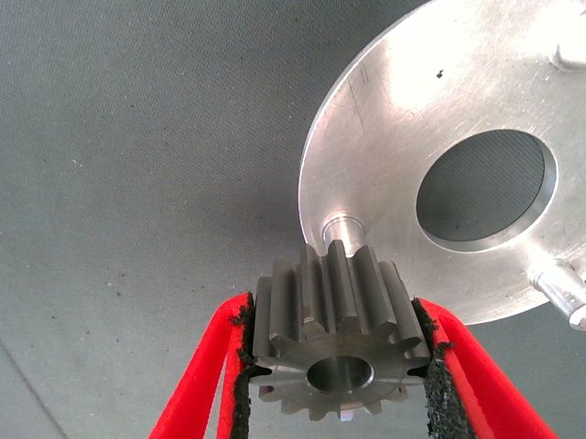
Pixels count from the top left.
gear (x, y)	(336, 343)
camera-to-spot at (509, 418) distance	0.06 m
